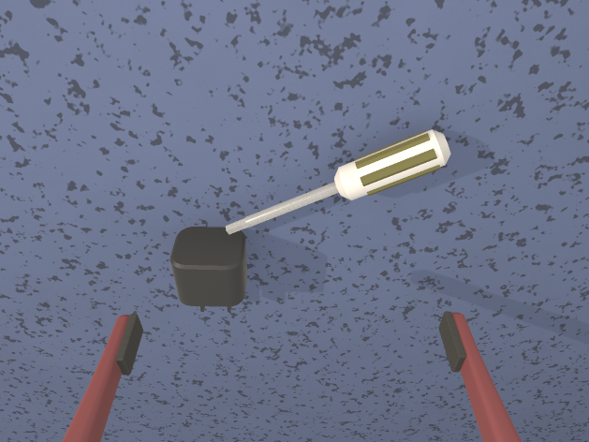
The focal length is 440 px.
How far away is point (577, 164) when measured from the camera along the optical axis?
0.174m

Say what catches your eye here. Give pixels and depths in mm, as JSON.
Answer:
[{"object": "screwdriver", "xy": [368, 174], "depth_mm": 162}, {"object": "charger", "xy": [210, 267], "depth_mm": 178}]

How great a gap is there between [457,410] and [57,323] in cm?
26.7

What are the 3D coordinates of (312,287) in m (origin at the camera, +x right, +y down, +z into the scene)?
(0.009, 0.034, 0.224)

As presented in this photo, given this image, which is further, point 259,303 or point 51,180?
point 259,303

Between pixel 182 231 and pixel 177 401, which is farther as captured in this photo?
pixel 177 401

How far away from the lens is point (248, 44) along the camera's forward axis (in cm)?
14.4

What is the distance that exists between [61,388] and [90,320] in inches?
3.33

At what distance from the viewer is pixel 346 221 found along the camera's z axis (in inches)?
7.66

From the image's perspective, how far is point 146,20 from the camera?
13.9 centimetres

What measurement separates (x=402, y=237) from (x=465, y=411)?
0.185 m

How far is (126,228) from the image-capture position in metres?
0.197

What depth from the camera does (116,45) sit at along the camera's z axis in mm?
144

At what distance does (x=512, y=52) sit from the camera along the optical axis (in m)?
0.145

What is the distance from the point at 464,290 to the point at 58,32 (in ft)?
0.677

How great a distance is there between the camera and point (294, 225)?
19.6 centimetres

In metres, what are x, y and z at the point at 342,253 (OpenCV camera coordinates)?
(0.022, 0.015, 0.208)

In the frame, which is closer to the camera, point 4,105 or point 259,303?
point 4,105
